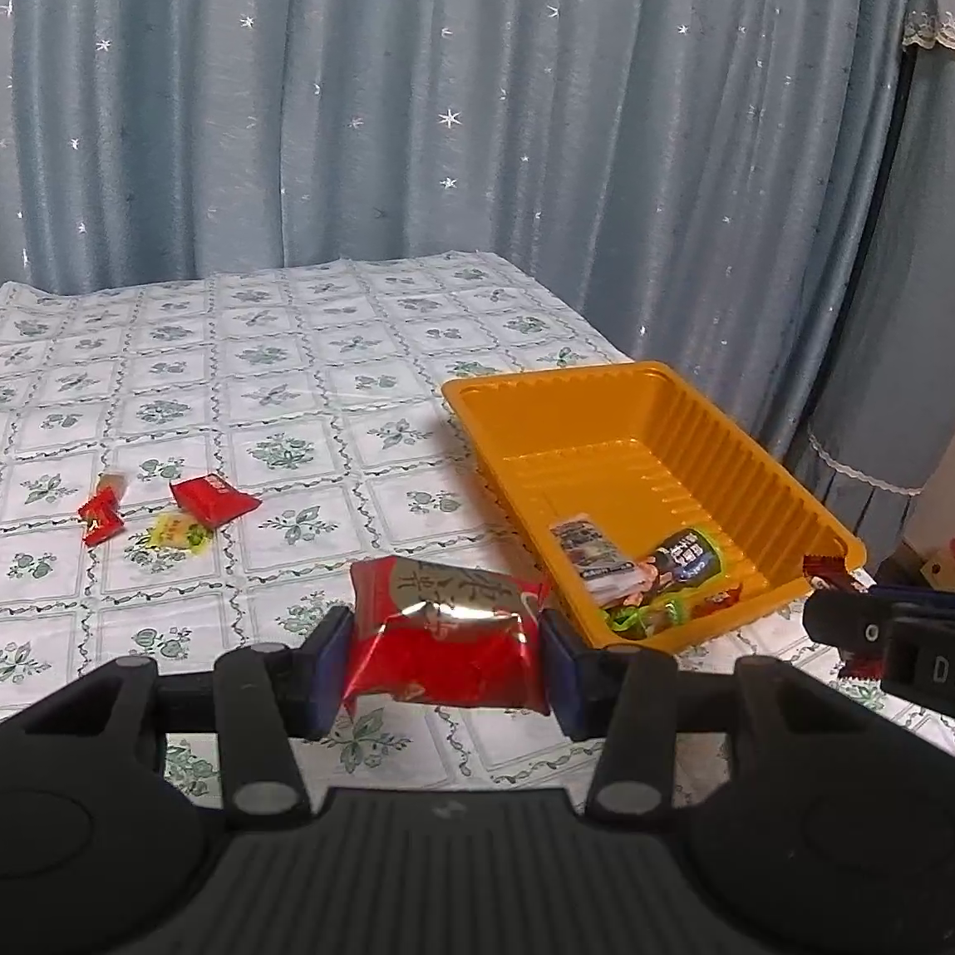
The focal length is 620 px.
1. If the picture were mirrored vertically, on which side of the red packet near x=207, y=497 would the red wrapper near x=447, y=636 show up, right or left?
right
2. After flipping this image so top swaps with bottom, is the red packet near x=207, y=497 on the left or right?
left
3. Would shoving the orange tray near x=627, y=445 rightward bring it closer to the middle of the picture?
no
